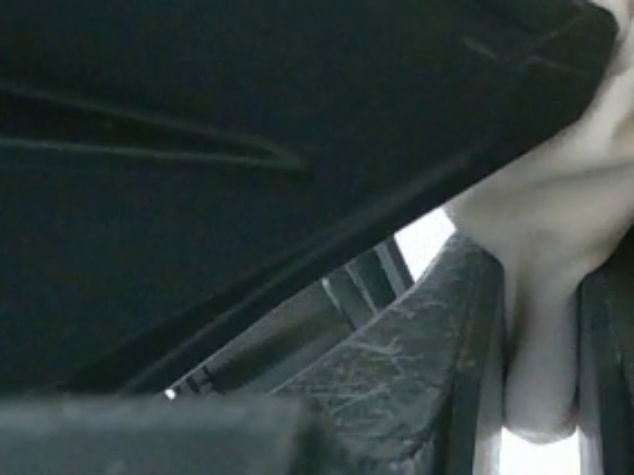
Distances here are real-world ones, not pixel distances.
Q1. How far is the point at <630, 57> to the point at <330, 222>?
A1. Approx. 3.4 cm

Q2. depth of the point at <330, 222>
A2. Approx. 9.3 cm

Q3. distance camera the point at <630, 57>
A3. Approx. 9.3 cm

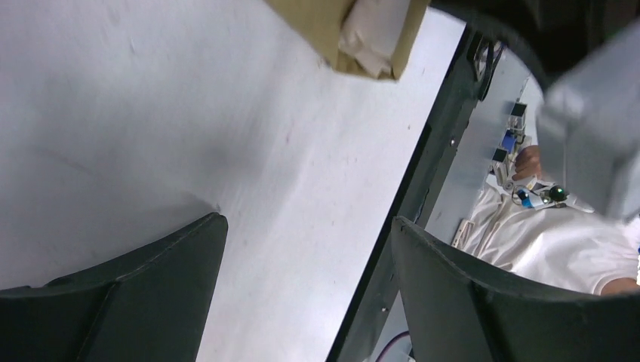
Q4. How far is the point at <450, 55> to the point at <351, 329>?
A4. Approx. 31.9 cm

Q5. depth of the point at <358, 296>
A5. Approx. 37.1 cm

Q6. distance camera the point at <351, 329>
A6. Approx. 38.0 cm

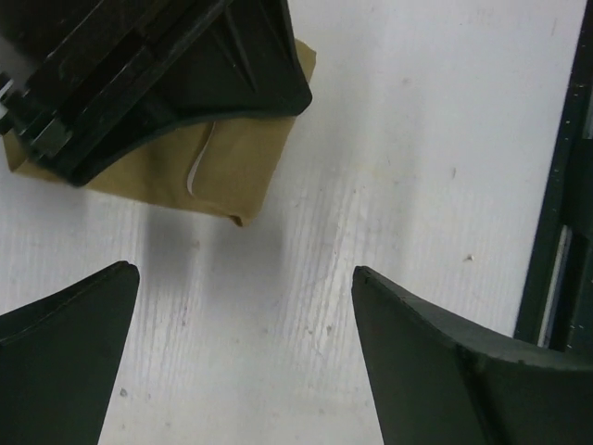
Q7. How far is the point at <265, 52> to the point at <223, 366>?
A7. Approx. 16.5 cm

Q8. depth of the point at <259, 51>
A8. Approx. 16.0 cm

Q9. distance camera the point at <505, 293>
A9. Approx. 24.7 cm

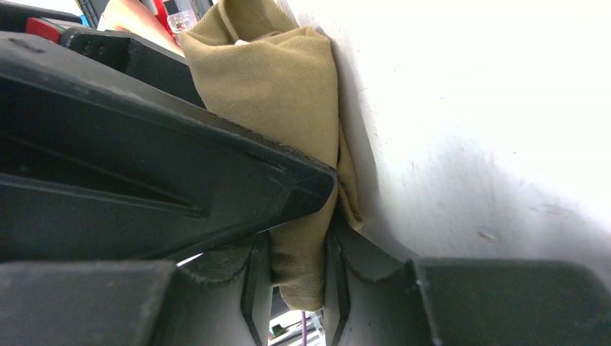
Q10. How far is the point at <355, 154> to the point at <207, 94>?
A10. Approx. 5.0 cm

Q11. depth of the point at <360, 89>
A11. Approx. 8.3 cm

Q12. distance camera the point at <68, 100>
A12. Approx. 6.0 cm

